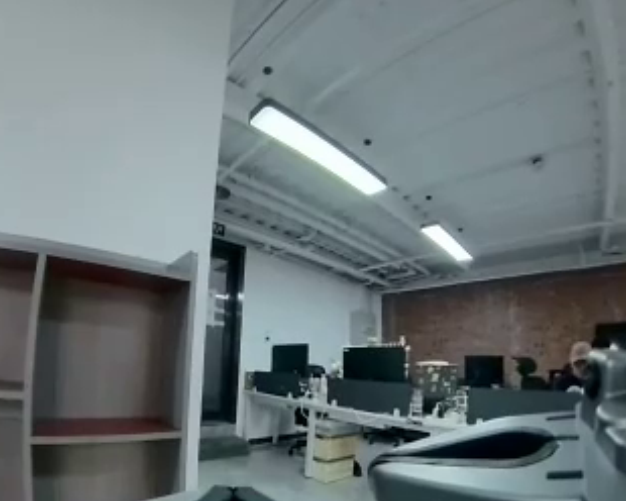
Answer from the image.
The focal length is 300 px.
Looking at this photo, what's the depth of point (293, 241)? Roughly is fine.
Approximately 432cm.
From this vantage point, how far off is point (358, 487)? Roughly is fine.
Approximately 231cm.
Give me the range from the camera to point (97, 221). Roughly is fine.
Approximately 52cm.
